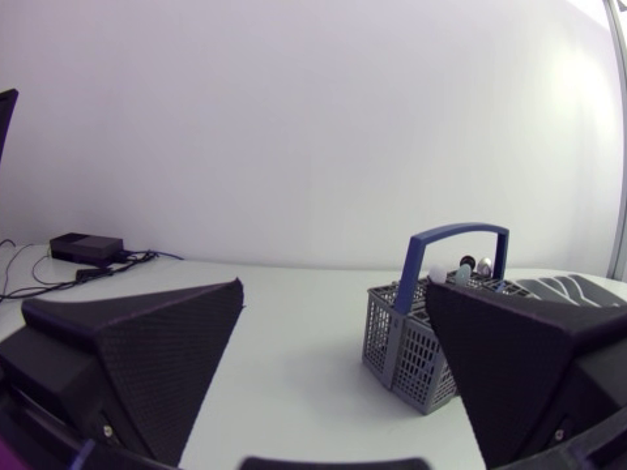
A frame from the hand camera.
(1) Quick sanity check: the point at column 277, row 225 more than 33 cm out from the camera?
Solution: yes
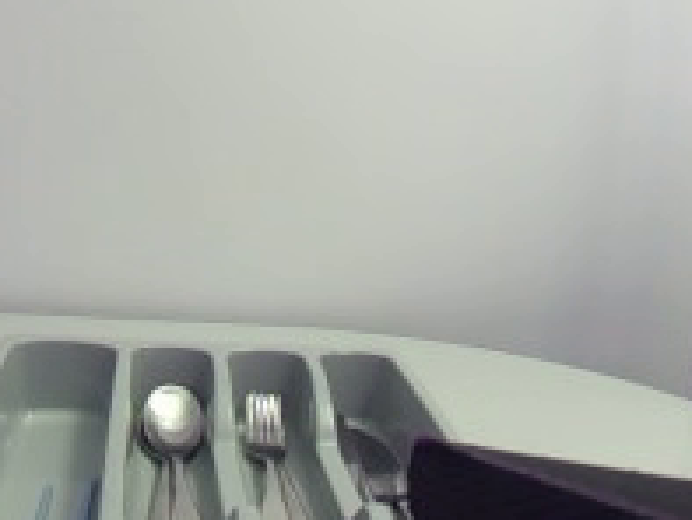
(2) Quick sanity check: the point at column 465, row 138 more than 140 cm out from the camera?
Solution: no
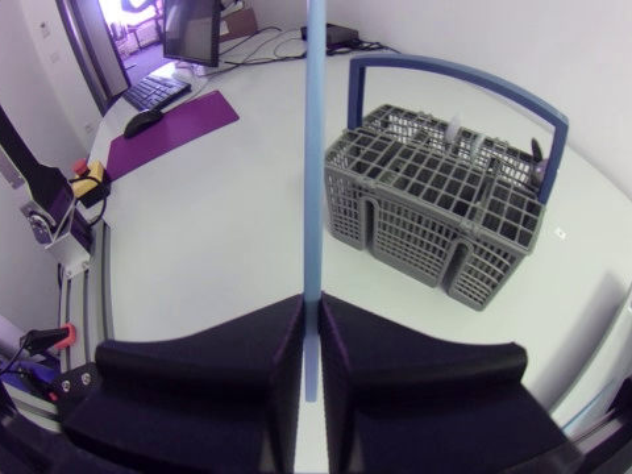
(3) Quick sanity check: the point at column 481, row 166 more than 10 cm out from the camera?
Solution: yes
